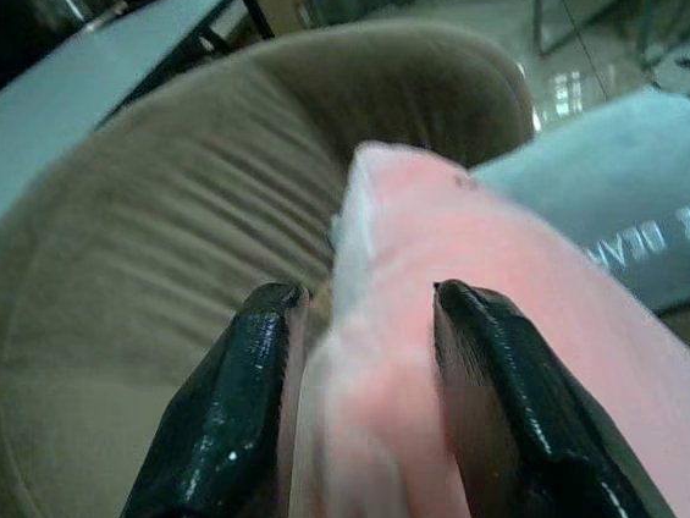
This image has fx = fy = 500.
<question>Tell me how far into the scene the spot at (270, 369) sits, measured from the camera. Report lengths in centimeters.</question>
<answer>7 centimeters.</answer>
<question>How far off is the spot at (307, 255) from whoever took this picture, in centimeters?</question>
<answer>57 centimeters.</answer>
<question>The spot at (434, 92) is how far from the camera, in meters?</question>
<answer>0.65 meters.</answer>
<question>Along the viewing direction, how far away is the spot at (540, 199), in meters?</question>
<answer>0.44 meters.</answer>
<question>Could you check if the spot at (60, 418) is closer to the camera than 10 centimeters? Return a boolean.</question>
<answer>False</answer>
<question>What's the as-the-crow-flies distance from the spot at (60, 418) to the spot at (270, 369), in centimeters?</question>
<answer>34 centimeters.</answer>
